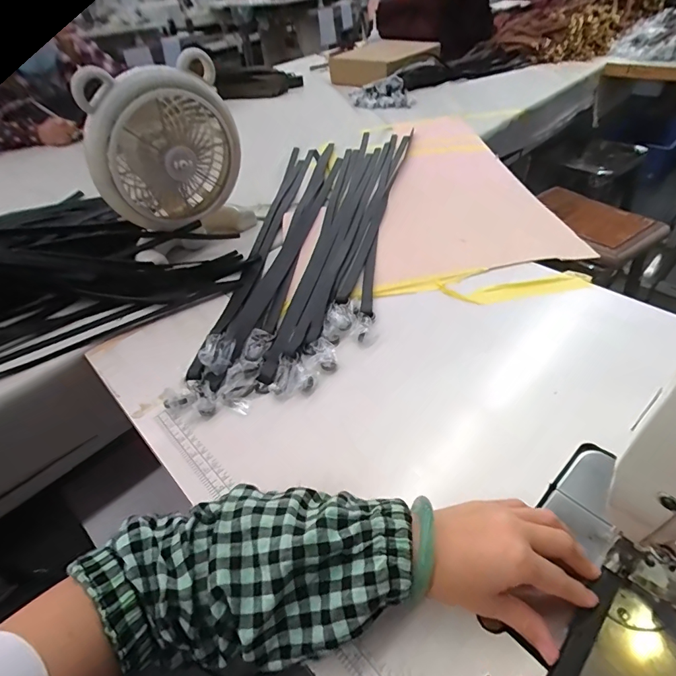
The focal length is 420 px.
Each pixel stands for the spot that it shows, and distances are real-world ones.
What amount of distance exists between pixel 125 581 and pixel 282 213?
24.57 inches

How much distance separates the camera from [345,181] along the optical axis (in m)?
0.838

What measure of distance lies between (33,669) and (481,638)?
27.2cm

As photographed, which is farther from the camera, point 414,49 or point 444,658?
point 414,49

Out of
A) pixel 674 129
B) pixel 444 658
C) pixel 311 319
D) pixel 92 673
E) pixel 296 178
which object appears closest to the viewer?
pixel 92 673

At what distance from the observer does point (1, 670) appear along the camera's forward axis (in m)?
0.217

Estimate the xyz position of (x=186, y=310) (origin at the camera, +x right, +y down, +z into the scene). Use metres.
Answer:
(-0.213, -0.039, 0.593)

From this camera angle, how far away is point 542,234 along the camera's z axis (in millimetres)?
638

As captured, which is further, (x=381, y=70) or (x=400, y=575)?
(x=381, y=70)

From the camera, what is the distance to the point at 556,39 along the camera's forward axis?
1324mm

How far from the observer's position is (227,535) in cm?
30.1

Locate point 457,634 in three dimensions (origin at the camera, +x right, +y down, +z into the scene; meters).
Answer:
(0.084, 0.207, 0.295)

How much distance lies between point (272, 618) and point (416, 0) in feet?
5.642

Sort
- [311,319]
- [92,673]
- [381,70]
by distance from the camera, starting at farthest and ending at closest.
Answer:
[381,70] → [311,319] → [92,673]

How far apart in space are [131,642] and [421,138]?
993 mm

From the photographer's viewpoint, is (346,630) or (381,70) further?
(381,70)

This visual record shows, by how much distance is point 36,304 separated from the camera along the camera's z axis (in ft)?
2.029

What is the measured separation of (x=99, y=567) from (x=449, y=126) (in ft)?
3.457

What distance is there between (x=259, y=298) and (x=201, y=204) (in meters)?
0.261

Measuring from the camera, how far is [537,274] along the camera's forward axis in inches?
22.23

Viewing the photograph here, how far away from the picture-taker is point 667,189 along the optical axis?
2017 millimetres

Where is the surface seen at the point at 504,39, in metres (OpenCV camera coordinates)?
(0.571, -1.023, 1.442)

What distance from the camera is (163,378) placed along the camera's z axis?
495 millimetres
